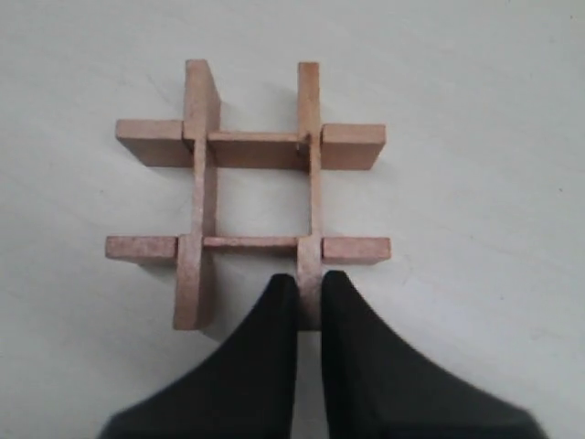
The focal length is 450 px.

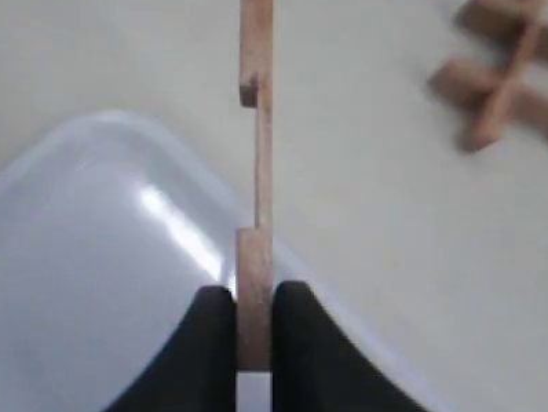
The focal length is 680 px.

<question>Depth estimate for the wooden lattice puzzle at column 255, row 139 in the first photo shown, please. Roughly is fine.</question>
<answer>5 inches</answer>
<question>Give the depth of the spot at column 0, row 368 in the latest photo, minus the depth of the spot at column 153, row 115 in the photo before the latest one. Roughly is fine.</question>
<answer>3 inches</answer>
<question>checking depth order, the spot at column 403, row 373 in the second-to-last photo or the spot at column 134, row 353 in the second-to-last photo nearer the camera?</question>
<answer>The spot at column 403, row 373 in the second-to-last photo</answer>
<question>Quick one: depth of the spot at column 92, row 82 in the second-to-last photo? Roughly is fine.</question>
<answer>6 inches</answer>
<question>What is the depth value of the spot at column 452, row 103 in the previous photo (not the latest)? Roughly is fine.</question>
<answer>6 inches</answer>
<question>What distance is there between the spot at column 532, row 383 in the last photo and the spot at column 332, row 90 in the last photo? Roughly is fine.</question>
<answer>5 inches</answer>
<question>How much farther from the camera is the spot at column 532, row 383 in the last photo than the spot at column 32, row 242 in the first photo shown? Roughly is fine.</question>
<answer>4 inches</answer>
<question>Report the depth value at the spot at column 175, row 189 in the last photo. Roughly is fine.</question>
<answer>10 inches</answer>
